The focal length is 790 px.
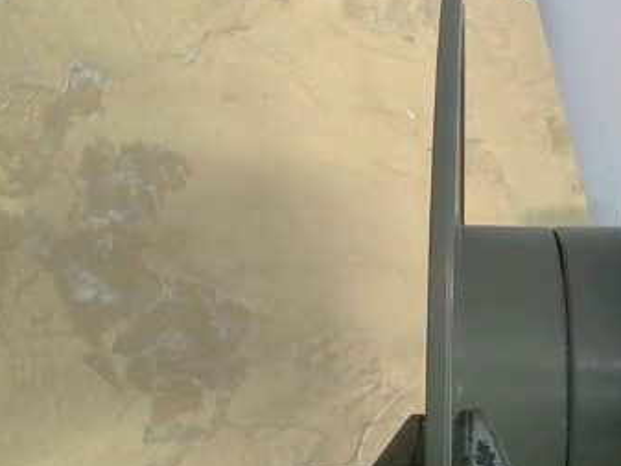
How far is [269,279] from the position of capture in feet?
1.49

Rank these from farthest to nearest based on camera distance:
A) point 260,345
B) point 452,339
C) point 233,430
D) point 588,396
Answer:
point 260,345 > point 233,430 > point 588,396 > point 452,339

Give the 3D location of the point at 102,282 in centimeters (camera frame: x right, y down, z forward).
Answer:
(-8.9, 2.3, 38.0)

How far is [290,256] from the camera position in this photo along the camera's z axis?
1.537 ft

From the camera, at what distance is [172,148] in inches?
16.87

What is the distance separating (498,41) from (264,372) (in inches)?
17.21

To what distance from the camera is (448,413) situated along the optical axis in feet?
0.35

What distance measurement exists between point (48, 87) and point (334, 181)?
0.18 m

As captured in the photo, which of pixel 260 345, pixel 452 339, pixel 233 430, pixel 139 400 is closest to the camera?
pixel 452 339

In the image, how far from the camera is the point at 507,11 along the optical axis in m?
0.76

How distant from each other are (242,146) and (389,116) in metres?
0.15

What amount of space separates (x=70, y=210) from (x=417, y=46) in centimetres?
33.6

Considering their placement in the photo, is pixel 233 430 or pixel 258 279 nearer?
pixel 233 430

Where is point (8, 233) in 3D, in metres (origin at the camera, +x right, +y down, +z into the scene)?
(-0.119, 0.001, 0.357)

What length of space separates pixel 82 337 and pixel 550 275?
0.854ft

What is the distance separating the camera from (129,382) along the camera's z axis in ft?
1.23

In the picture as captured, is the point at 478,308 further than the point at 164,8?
No

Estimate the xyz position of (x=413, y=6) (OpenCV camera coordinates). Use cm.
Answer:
(8.3, -17.8, 63.6)

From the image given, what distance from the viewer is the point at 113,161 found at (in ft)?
1.32

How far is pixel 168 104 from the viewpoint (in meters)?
0.43

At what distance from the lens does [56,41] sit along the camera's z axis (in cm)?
39.7

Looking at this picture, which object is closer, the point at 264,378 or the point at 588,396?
the point at 588,396

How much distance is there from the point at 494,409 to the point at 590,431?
19 millimetres
